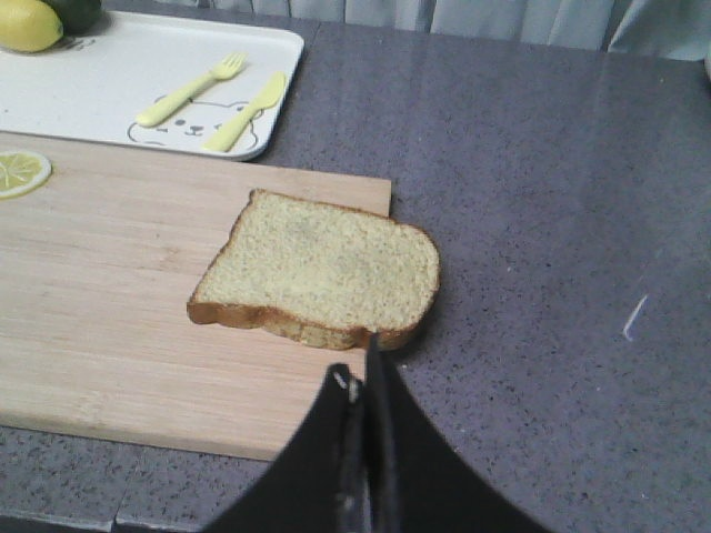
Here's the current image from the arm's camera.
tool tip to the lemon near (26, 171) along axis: 12.2 inches.
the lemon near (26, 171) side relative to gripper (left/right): Left.
